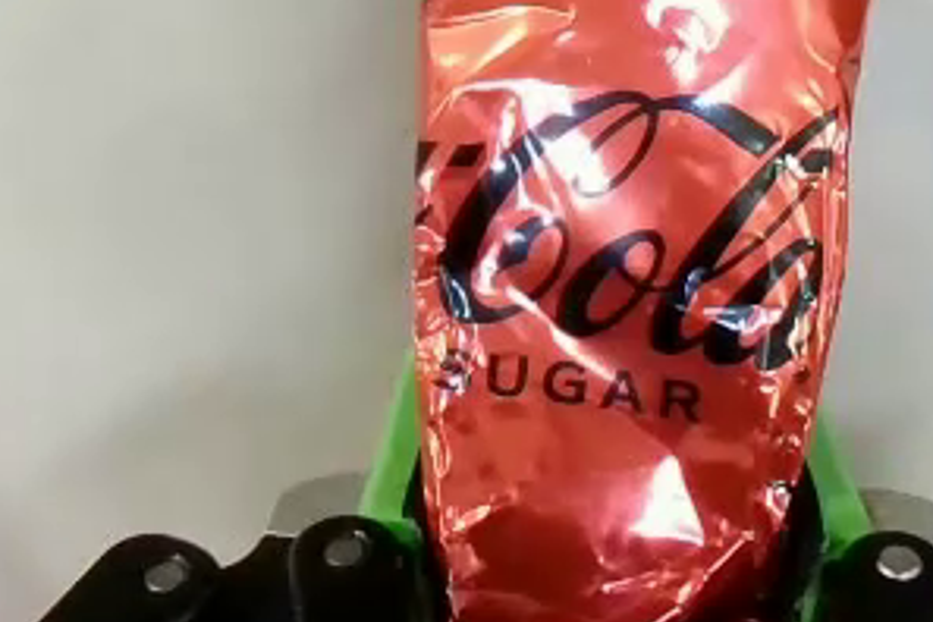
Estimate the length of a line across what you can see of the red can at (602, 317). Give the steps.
Physical size ≈ 4.4 cm
Edges: (415, 298), (827, 341)
Apparent size = √((827 − 415)² + (341 − 298)²) = 414 px
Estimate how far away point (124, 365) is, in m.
0.161
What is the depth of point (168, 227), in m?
0.159
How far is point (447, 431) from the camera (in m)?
0.115
